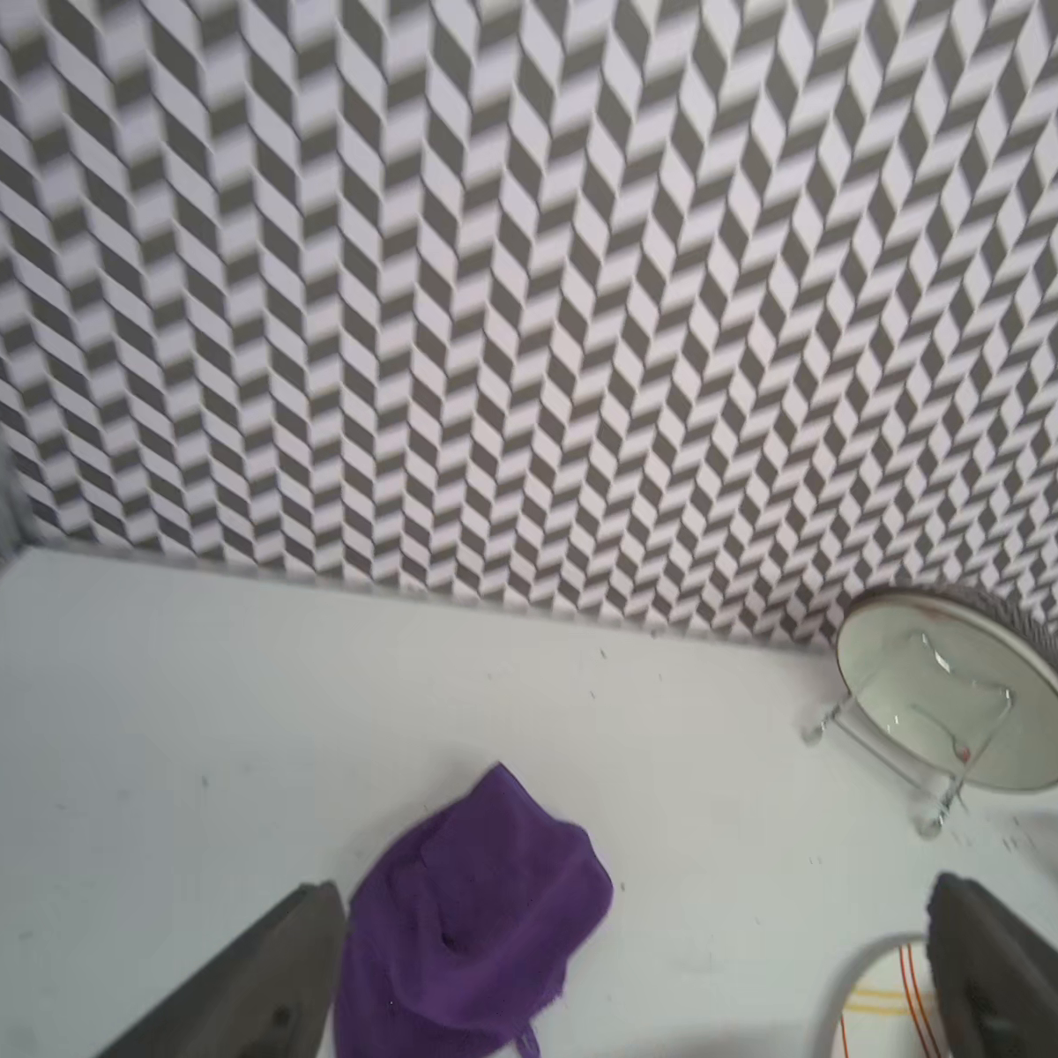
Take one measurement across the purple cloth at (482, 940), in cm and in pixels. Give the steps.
True span ≈ 12.9 cm
Opposite edges: (362, 882), (563, 980)
Span in pixels = √((563 − 362)² + (980 − 882)²) = 224 px
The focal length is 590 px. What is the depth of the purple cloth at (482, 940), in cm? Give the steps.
Distance = focal length × true span / span in pixels = 590 × 12.9 / 224 = 34.0 cm
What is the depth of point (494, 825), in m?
0.379
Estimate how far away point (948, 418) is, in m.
0.503
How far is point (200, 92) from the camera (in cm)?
33.8
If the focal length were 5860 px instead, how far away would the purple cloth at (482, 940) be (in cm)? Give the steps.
Distance = focal length × true span / span in pixels = 5860 × 12.9 / 224 = 337.5 cm
